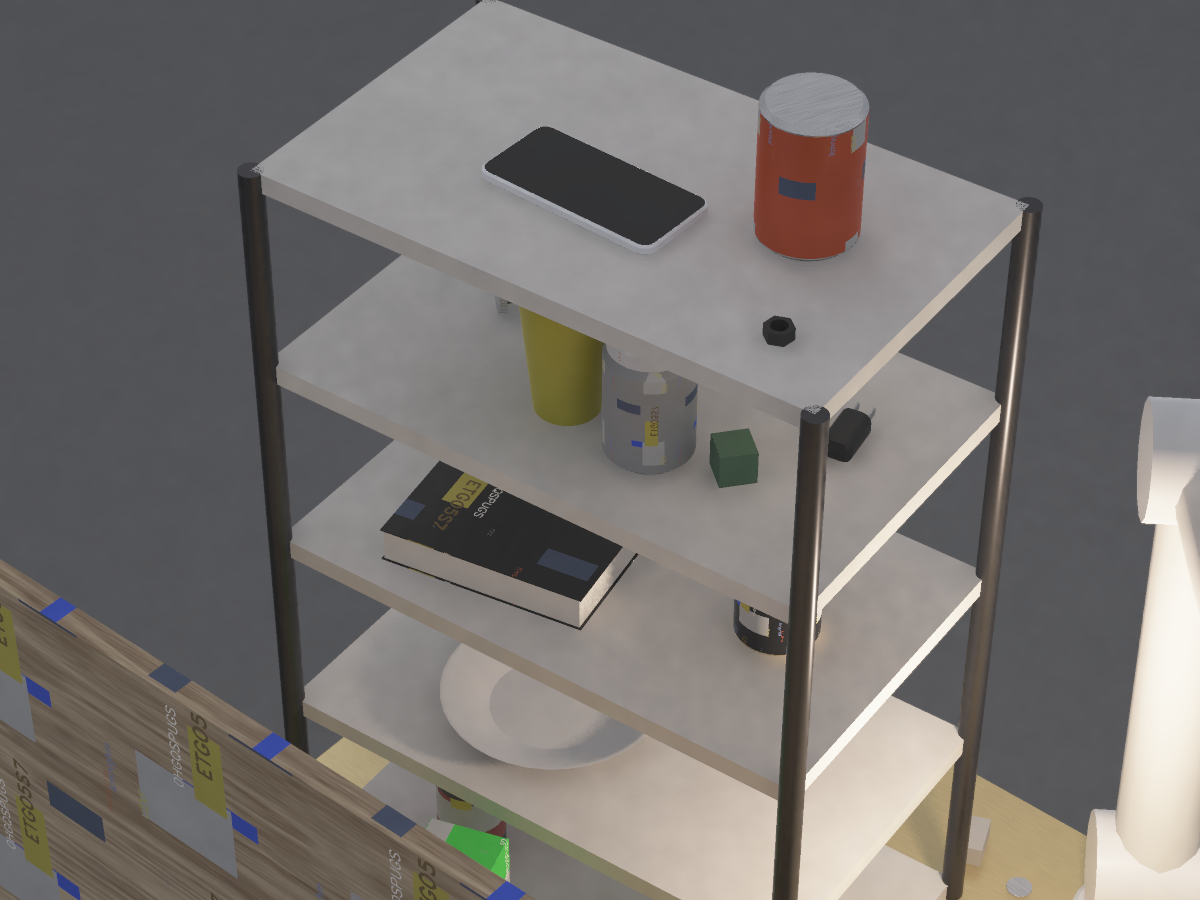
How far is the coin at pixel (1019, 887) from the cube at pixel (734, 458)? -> 0.63 m.
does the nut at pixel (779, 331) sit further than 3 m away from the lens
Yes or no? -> No.
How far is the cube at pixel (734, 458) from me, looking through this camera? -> 2.22 m.
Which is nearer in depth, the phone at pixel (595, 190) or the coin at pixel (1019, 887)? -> The phone.
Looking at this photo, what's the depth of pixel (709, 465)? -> 2.25 m.
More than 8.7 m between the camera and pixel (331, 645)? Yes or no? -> No.
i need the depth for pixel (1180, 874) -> 2.51 m.
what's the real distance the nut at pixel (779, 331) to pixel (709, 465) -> 0.20 m.
